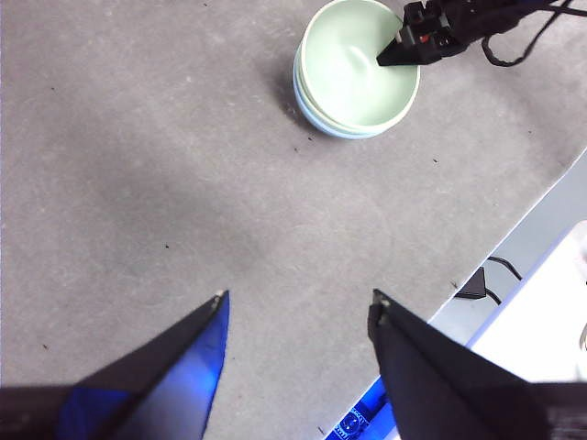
**The pale green bowl at (x=365, y=96) closer than 0.93 m to the fingertips?**
Yes.

